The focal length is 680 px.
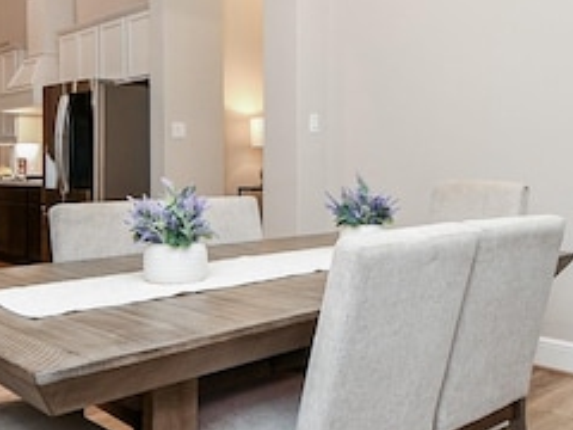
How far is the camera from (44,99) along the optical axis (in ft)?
20.7

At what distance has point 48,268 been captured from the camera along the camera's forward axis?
6.65ft

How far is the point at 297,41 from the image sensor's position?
419cm

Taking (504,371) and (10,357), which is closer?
(10,357)

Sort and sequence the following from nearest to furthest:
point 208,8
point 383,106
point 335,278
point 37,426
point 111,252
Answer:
point 335,278, point 37,426, point 111,252, point 383,106, point 208,8

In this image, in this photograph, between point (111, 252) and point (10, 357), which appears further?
point (111, 252)

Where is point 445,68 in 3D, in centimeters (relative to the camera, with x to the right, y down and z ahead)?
(88, -82, 376)

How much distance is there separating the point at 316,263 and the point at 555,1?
2053 mm

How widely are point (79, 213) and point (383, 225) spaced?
1.02 metres

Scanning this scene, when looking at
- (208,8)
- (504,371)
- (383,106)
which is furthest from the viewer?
(208,8)

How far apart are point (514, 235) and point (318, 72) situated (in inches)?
113

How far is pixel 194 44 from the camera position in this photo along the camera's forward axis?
5329mm

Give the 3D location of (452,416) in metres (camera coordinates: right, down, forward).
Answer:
(0.40, 0.48, 1.72)

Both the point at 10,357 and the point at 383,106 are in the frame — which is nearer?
the point at 10,357

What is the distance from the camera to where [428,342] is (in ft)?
4.98

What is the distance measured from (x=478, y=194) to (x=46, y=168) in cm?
426

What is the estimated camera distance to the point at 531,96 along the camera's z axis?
3.44 metres

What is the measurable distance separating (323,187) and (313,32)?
992 millimetres

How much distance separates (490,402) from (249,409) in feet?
2.12

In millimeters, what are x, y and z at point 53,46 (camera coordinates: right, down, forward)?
(-2381, -1732, 6812)

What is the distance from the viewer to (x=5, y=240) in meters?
6.66

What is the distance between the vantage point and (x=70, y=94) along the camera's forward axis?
19.1 feet

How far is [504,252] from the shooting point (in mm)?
1634
